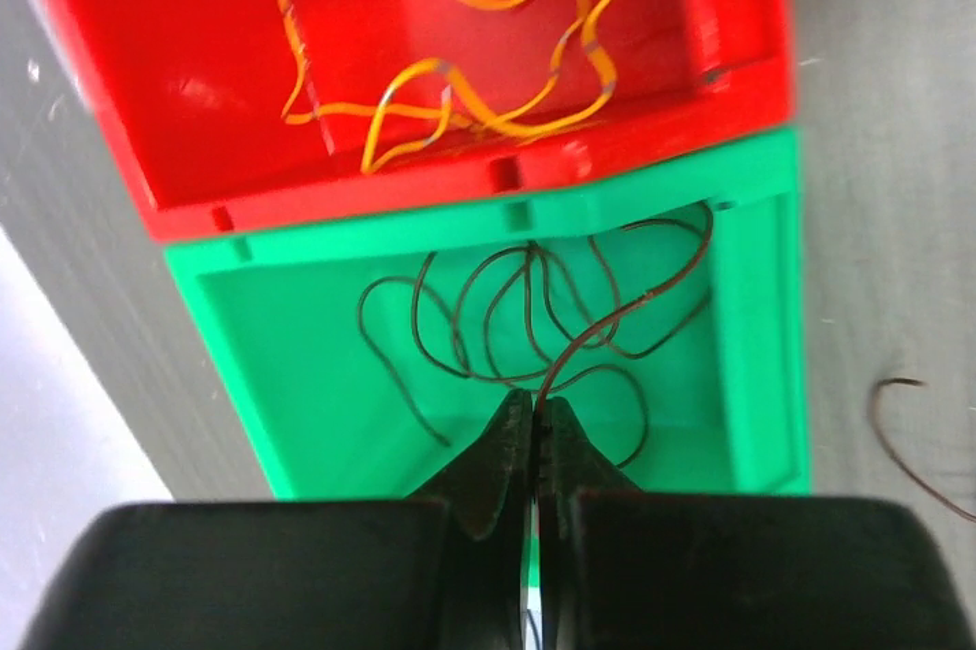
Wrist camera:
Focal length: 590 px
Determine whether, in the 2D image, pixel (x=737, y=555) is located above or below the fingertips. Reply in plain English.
Pixel (x=737, y=555) appears below the fingertips in the 2D image.
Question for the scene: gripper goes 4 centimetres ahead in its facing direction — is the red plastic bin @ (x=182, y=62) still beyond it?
yes
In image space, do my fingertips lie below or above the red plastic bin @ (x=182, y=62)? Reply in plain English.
In the image, the fingertips are below the red plastic bin @ (x=182, y=62).
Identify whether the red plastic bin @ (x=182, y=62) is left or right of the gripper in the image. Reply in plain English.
Aligning the TCP with the red plastic bin @ (x=182, y=62) requires a shift to the left.
